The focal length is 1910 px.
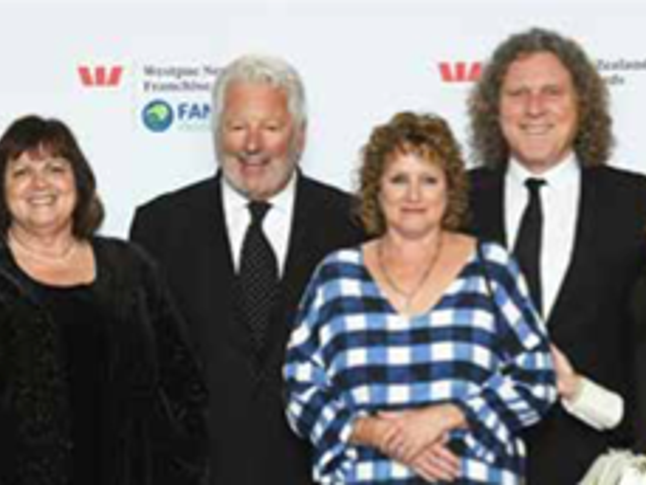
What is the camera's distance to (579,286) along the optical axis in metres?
4.13

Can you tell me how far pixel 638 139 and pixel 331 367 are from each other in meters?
1.74

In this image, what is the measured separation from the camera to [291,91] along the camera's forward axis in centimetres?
428

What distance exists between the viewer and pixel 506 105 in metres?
4.29

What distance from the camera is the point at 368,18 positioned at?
5.23m

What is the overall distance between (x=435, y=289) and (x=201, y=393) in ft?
1.76

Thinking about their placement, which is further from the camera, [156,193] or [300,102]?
[156,193]

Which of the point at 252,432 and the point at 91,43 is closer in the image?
the point at 252,432

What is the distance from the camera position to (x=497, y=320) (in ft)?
12.4

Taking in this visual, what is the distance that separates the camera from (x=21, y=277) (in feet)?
12.1

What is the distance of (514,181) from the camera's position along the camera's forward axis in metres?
4.29

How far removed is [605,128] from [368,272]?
2.60 ft

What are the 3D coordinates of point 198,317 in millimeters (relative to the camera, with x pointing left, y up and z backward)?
(275, -166, -4222)

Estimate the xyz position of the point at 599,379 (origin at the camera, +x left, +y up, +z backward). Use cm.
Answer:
(-59, -29, -416)

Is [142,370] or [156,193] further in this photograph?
[156,193]

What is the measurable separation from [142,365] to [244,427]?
49 centimetres

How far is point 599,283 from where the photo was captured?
13.6 feet

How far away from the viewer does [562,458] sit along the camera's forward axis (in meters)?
4.22

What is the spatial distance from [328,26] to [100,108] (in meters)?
0.67

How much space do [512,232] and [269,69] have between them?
65 centimetres

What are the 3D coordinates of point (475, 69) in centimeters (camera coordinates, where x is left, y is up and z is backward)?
(-41, 47, -523)
